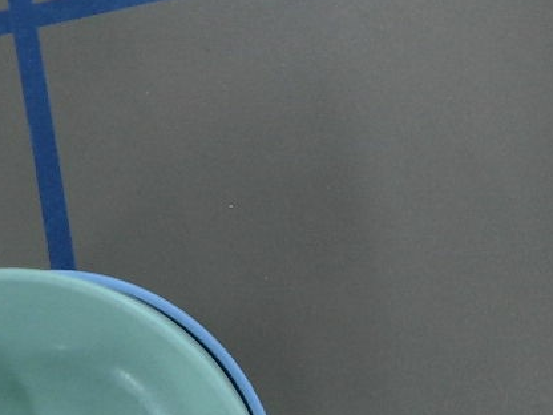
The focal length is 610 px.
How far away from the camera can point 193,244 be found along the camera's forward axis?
0.767 feet

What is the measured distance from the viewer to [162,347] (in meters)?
0.19

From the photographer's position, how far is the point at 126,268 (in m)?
0.23

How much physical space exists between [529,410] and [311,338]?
82mm

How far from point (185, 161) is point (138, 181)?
0.02m

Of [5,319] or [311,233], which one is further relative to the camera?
[311,233]

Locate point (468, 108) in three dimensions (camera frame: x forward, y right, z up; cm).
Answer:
(24.0, 7.2, 3.8)

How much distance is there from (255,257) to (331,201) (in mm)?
36

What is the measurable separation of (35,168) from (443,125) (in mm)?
159

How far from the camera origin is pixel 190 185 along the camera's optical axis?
0.772 ft

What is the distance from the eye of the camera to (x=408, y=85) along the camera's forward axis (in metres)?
0.24

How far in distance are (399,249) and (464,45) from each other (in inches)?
3.22

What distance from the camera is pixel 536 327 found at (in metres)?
0.23

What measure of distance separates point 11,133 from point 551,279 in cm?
21.3

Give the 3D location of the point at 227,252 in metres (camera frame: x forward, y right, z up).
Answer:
(0.234, -0.019, -0.017)

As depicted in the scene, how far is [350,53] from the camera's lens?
0.788 ft

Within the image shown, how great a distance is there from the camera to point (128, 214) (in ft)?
0.77

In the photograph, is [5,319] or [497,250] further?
[497,250]

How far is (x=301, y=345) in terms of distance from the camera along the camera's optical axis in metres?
0.23

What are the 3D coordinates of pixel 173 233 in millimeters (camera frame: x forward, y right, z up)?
(234, -40, -10)
